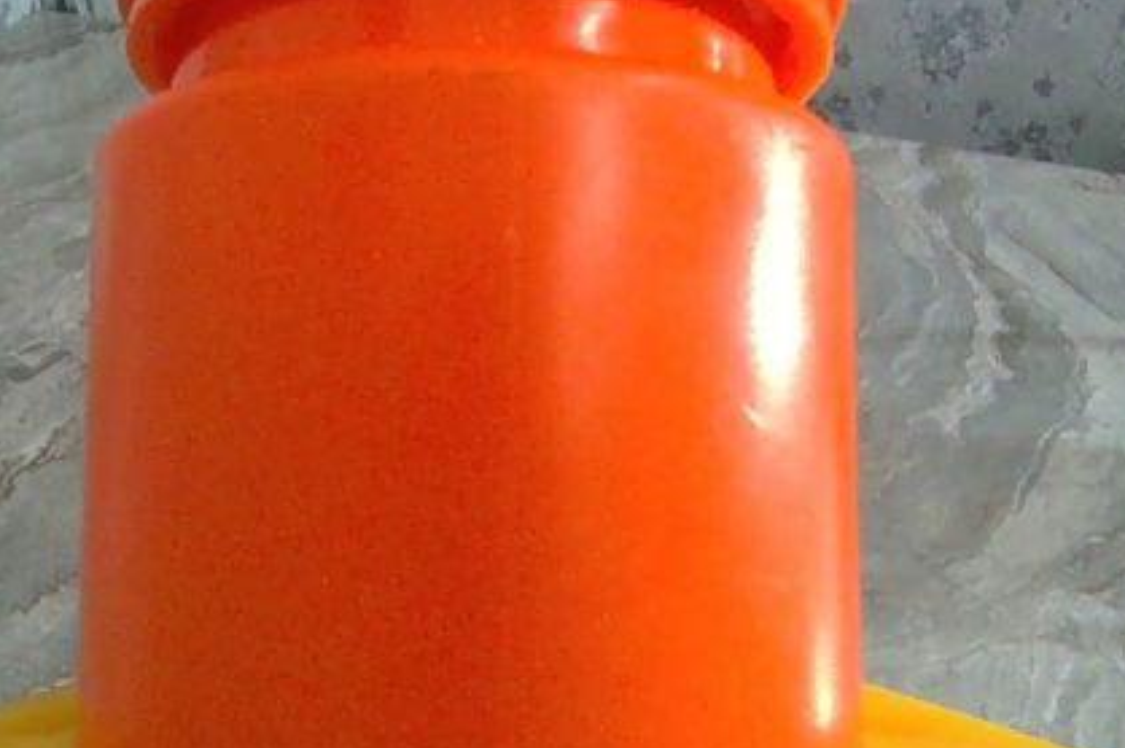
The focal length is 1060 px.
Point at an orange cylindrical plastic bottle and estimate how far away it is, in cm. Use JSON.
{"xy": [472, 604], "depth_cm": 5.0}
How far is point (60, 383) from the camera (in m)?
0.414
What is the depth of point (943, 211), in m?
0.534
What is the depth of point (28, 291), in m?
0.461
